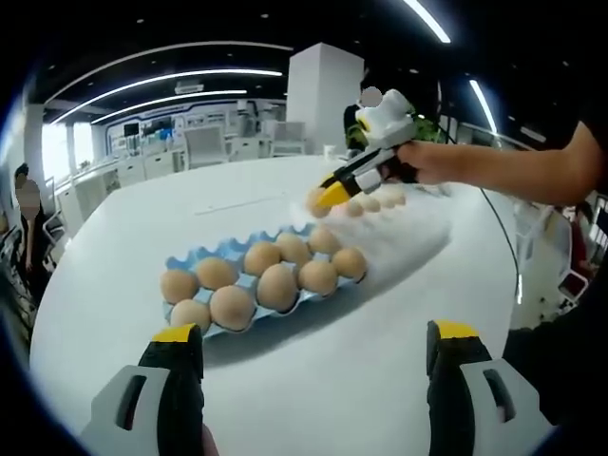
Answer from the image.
- does the spot at (367, 275) exceed 99 mm in distance from the camera
(yes/no)
= Yes
- does the spot at (252, 332) exceed 90 mm in distance from the camera
(yes/no)
= Yes
- does the spot at (282, 211) exceed 200 mm in distance from the camera
(yes/no)
= Yes
- does the spot at (468, 212) exceed 900 mm in distance from the camera
(yes/no)
= No
- does the spot at (215, 139) exceed 810 mm in distance from the camera
(yes/no)
= Yes
- does the spot at (311, 67) exceed 5000 mm in distance from the camera
(yes/no)
= No
